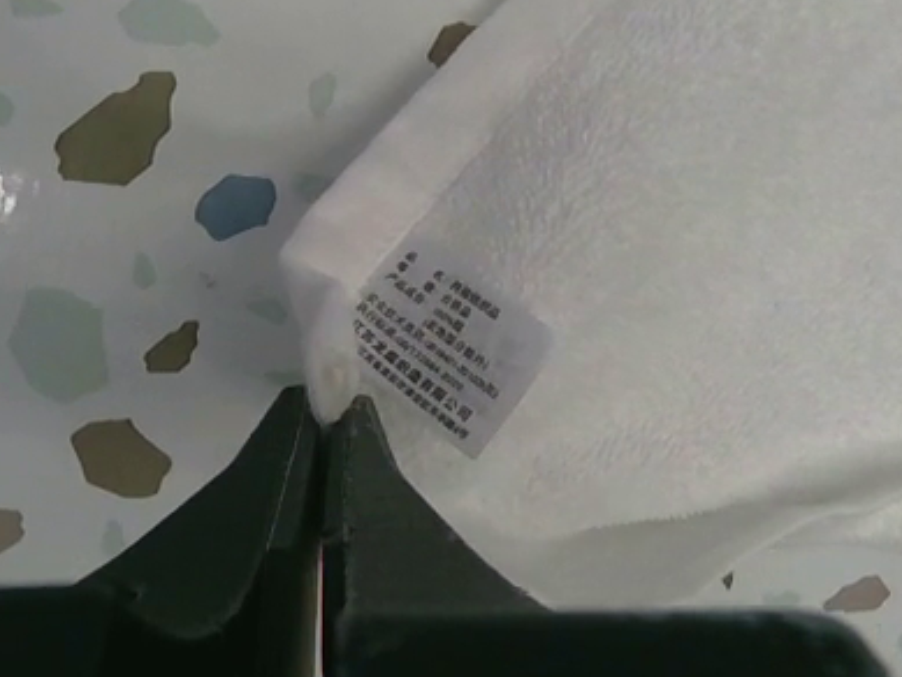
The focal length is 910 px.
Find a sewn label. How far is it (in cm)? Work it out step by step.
Pixel: (462, 351)
Endpoints: (403, 395), (486, 289)
Span in pixels = √((486 - 403)² + (395 - 289)²) = 135 px
Real span ≈ 2.9 cm
Depth = focal length · real span / span in pixels = 910 · 2.9 / 135 = 19.5 cm
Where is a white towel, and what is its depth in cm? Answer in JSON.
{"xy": [766, 154], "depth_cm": 19.6}
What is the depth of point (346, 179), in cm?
17.4
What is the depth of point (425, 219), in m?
0.184
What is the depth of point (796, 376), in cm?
21.3
